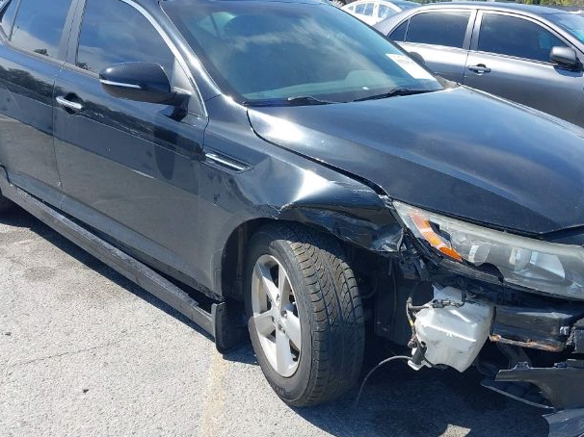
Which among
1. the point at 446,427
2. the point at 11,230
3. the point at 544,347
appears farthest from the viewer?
the point at 11,230

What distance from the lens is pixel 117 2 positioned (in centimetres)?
355

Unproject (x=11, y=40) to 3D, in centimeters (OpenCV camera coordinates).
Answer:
(-179, -113, 433)

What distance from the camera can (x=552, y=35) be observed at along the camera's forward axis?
6.50 meters

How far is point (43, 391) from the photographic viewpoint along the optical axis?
2946mm

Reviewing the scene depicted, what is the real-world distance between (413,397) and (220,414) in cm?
84

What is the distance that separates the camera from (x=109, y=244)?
3.63 meters

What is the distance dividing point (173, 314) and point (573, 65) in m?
4.68

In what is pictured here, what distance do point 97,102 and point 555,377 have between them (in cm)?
250

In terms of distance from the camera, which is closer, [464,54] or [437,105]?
[437,105]

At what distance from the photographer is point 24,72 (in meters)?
4.02

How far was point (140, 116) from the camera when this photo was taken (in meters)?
3.18

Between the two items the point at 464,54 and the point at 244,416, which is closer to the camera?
the point at 244,416

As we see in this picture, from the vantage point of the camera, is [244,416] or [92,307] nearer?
[244,416]

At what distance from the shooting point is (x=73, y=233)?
3843 millimetres

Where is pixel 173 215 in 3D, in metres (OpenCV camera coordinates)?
(-0.54, -0.02, 3.10)

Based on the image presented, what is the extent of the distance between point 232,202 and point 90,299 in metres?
1.47

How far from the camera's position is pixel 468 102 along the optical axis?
10.9ft

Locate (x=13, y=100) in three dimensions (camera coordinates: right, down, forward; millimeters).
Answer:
(-1683, -717, 4121)

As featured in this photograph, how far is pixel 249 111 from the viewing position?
2823 mm

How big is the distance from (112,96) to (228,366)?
140 centimetres

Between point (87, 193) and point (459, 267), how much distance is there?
222 cm

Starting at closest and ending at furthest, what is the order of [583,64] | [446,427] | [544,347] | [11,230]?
[544,347] → [446,427] → [11,230] → [583,64]
